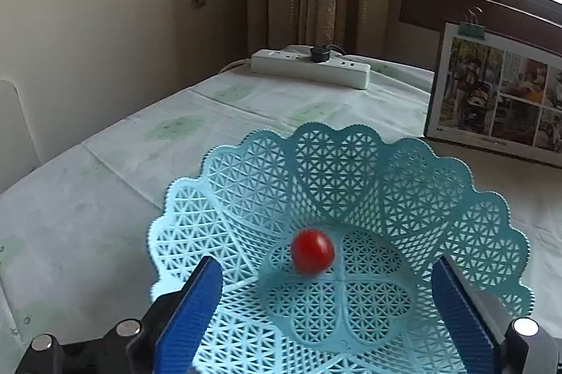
To grasp the small red tomato, what opening width is needed? (in inches) Round it. -> Approximately 1 inch.
How far does the camera sit from the small red tomato? (in inches) Round it. -> Approximately 8 inches.
Nearer to camera: the blue basket, or the power strip? -> The blue basket.
